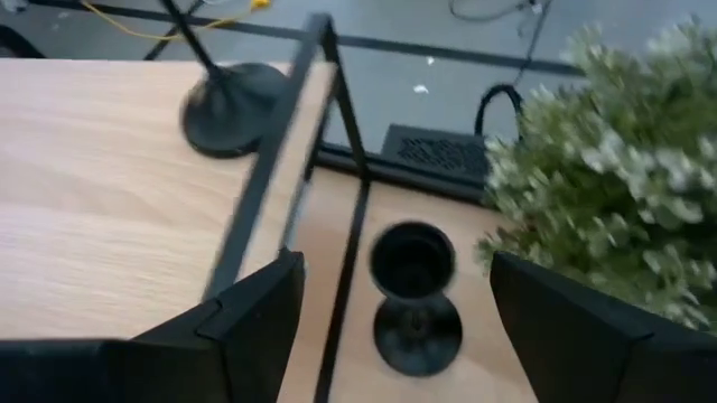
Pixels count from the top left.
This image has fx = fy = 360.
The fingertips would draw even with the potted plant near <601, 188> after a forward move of 1.3 in.
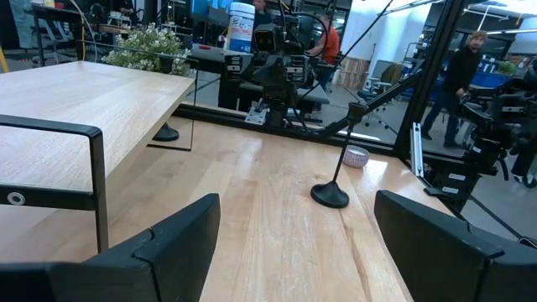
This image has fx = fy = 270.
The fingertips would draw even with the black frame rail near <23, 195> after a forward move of 0.9 in.
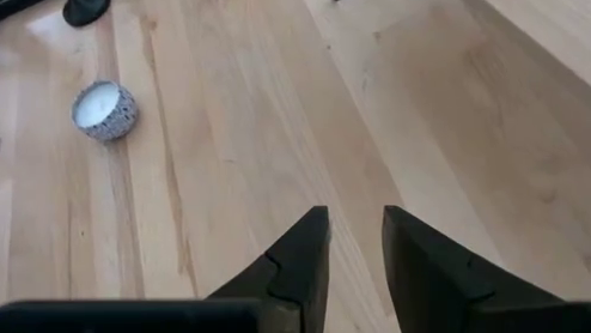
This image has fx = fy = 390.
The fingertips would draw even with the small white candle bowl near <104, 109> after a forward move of 11.3 in.
